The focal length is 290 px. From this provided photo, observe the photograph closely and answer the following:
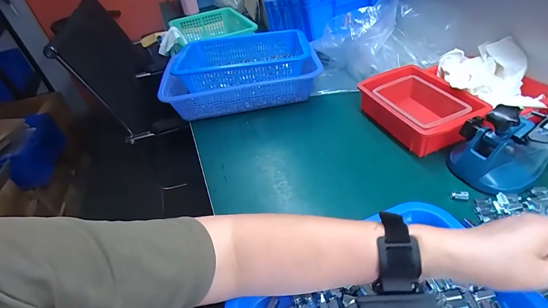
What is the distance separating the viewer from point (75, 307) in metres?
0.193

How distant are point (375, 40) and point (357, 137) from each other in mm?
247

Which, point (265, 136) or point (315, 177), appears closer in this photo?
point (315, 177)

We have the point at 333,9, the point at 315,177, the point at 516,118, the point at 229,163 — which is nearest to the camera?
the point at 516,118

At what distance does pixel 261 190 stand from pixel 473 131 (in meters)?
0.337

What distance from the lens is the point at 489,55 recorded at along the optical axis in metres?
0.563

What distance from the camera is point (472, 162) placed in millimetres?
436

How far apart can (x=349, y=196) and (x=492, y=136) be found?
220 millimetres

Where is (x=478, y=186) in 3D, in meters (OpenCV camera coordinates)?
(0.301, 0.047, 0.434)

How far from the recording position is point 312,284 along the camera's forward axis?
297 millimetres

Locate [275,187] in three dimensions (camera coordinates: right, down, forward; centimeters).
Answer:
(0.2, 5.6, 49.5)

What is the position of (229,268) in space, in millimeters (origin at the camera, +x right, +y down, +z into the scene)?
(-44, 115, 294)

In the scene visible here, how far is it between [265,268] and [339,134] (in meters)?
0.364

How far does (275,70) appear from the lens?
62.7 centimetres

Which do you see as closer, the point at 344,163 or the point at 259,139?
the point at 344,163

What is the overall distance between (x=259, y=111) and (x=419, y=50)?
1.311ft

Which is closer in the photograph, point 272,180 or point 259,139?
point 272,180

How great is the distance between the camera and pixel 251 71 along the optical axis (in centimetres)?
61.8

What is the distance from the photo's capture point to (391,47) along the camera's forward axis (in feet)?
2.220

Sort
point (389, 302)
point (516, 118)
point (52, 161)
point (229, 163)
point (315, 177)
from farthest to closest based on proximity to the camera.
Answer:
1. point (52, 161)
2. point (229, 163)
3. point (315, 177)
4. point (516, 118)
5. point (389, 302)

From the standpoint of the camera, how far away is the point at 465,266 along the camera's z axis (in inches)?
10.01

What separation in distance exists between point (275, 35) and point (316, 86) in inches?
7.78

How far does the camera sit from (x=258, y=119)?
26.49 inches
